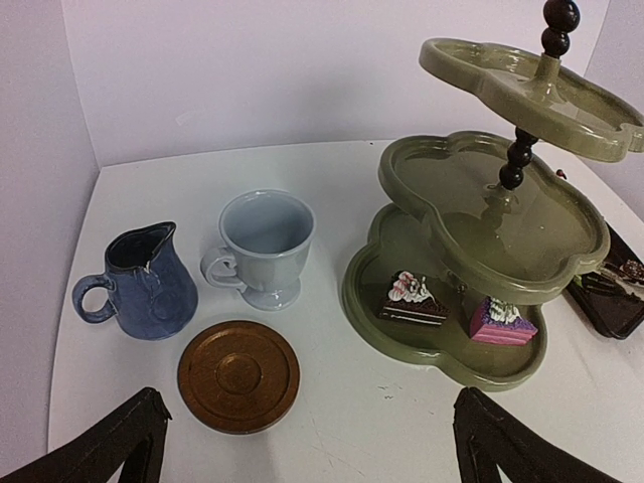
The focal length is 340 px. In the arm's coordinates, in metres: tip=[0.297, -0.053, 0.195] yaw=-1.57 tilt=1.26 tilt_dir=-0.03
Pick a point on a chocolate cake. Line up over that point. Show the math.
Chocolate cake: at (410, 302)
Where the gripper would land: (289, 479)
Error right in the image ≈ 0.112 m
Error up in the image ≈ 0.162 m
Image right, in the arm's axes = (cos(yaw), sin(yaw)) = (cos(-1.57), sin(-1.57)) = (0.001, -1.000)
Image up, in the arm's axes = (-sin(yaw), cos(yaw)) = (1.000, 0.001)
Move = error right * image right + error up * image up = 0.112 * (0.001, -1.000) + 0.162 * (1.000, 0.001) = (0.162, -0.112) m
Target = tip + move = (0.297, -0.053) + (0.162, -0.112) = (0.459, -0.165) m
Length of the move = sqrt(0.162^2 + (-0.112)^2) = 0.197 m
Lined up before the move (within 0.02 m)? 0.197 >= 0.02, so no
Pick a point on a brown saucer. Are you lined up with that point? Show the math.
Brown saucer: at (237, 367)
Where the gripper would land: (289, 479)
Error right in the image ≈ -0.050 m
Error up in the image ≈ 0.097 m
Image right, in the arm's axes = (cos(yaw), sin(yaw)) = (cos(-1.57), sin(-1.57)) = (0.001, -1.000)
Image up, in the arm's axes = (-sin(yaw), cos(yaw)) = (1.000, 0.001)
Move = error right * image right + error up * image up = -0.050 * (0.001, -1.000) + 0.097 * (1.000, 0.001) = (0.097, 0.050) m
Target = tip + move = (0.297, -0.053) + (0.097, 0.050) = (0.394, -0.003) m
Length of the move = sqrt(0.097^2 + 0.050^2) = 0.109 m
Lined up (within 0.02 m)? 0.109 >= 0.02, so no
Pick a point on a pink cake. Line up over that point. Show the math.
Pink cake: at (499, 324)
Where the gripper would land: (289, 479)
Error right in the image ≈ 0.206 m
Error up in the image ≈ 0.129 m
Image right, in the arm's axes = (cos(yaw), sin(yaw)) = (cos(-1.57), sin(-1.57)) = (0.001, -1.000)
Image up, in the arm's axes = (-sin(yaw), cos(yaw)) = (1.000, 0.001)
Move = error right * image right + error up * image up = 0.206 * (0.001, -1.000) + 0.129 * (1.000, 0.001) = (0.129, -0.206) m
Target = tip + move = (0.297, -0.053) + (0.129, -0.206) = (0.426, -0.259) m
Length of the move = sqrt(0.129^2 + (-0.206)^2) = 0.243 m
Lined up before the move (within 0.02 m)? 0.243 >= 0.02, so no
